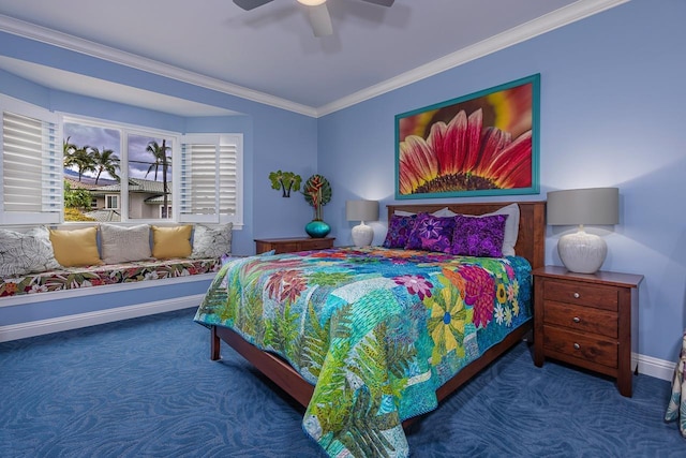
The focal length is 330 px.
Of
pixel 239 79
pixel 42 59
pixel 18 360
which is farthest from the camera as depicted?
pixel 239 79

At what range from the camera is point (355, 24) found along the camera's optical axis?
286 cm

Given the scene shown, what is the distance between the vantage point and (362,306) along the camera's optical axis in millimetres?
1422

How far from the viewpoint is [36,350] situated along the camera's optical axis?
2.71 m

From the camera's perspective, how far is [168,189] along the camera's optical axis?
15.2ft

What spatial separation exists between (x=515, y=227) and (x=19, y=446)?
3.50 m

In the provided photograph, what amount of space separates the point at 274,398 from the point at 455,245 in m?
1.90

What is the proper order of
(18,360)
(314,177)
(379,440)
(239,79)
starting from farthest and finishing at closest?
1. (314,177)
2. (239,79)
3. (18,360)
4. (379,440)

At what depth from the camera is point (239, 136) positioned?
4637mm

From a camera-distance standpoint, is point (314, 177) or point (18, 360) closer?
point (18, 360)

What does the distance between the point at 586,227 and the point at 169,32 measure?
13.1 feet

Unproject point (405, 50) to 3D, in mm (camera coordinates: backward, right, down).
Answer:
(-3334, 643, -1825)

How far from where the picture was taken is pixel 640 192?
235cm

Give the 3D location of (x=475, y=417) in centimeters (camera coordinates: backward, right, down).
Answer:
(-180, 73, 105)

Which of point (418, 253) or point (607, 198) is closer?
point (607, 198)

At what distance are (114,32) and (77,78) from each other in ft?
2.34

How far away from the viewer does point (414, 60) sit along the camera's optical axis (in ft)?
11.6

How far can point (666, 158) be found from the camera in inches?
88.7

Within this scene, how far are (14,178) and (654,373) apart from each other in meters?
5.77

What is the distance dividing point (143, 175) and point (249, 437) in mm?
4003

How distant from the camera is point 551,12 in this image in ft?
8.82

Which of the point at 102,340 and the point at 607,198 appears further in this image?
the point at 102,340

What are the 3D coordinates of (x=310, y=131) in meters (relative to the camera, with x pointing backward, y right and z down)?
(-5.25, -0.53, -1.57)
